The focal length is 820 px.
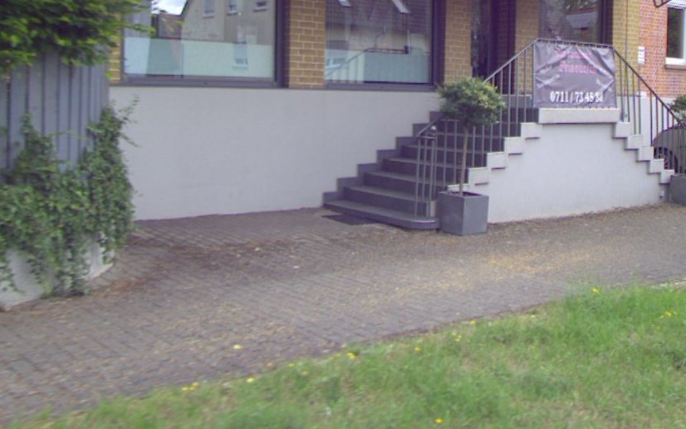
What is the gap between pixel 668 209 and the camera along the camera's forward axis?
36.1 ft

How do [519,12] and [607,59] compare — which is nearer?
[607,59]

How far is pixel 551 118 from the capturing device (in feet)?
33.1

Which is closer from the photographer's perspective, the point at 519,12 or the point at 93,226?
the point at 93,226

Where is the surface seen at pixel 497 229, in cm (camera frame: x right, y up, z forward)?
(167, -15, 886)

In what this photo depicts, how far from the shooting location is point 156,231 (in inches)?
307

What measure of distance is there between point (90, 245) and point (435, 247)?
10.4ft

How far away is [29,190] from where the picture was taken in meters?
5.27

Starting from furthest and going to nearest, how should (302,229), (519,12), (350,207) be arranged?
(519,12), (350,207), (302,229)

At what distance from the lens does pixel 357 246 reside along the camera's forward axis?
7650mm

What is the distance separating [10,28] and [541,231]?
19.3ft

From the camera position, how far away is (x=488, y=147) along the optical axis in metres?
9.53

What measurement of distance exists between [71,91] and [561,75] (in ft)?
21.7

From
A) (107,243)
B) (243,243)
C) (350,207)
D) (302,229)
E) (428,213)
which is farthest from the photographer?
(350,207)

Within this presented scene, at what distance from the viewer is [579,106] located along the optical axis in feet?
34.1

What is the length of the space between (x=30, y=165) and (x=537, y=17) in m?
8.76

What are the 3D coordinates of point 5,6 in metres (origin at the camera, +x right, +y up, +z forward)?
(-2.01, 1.20, 4.85)

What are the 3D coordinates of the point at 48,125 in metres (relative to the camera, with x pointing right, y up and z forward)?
(-1.91, 0.57, 5.39)

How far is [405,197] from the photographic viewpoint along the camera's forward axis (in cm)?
921

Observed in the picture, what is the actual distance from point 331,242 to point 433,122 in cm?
190

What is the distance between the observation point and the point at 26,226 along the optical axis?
5.23m

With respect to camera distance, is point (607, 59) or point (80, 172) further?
point (607, 59)

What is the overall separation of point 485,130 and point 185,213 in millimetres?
3700
